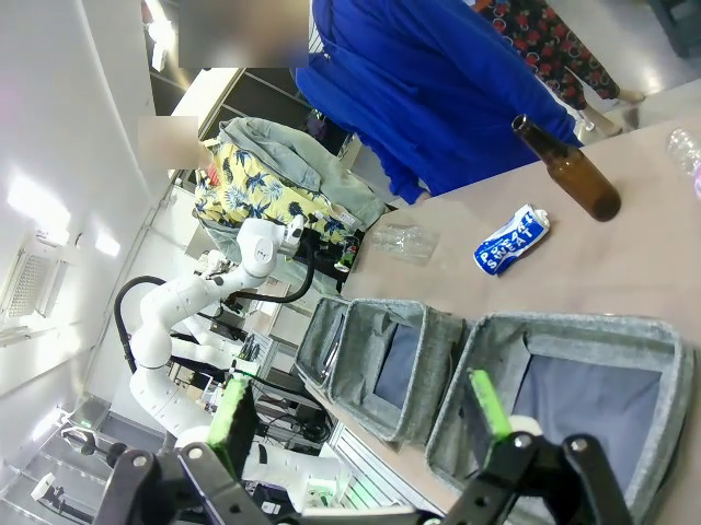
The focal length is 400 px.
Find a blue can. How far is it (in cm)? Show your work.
Pixel: (512, 242)
Edge pixels: (501, 227), (523, 252)
Size in pixels = sqrt((523 - 501)^2 + (252 - 227)^2) = 33 px
Real size: about 5.1 cm
Distance from the camera = focal length * real size / size in pixels = 400 * 5.1 / 33 = 61.8 cm
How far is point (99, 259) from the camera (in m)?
3.85
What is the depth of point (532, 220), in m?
0.54
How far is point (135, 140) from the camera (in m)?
3.64
